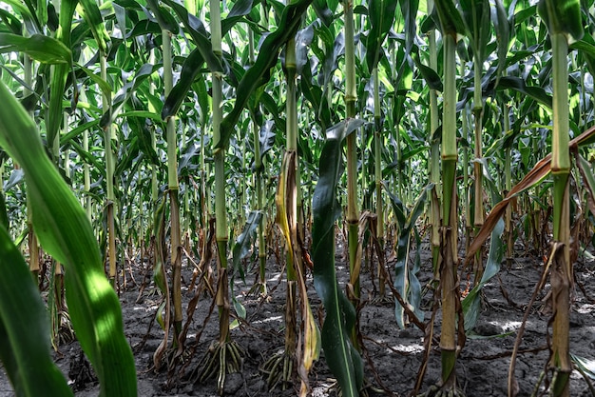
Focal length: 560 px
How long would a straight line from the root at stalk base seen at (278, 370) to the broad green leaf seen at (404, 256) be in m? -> 0.364
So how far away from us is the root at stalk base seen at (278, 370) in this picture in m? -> 1.197
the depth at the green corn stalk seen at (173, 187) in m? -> 1.267
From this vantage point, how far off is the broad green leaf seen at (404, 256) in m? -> 1.158
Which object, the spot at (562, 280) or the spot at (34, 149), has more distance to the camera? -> spot at (562, 280)
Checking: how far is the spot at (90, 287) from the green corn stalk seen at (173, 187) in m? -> 0.724
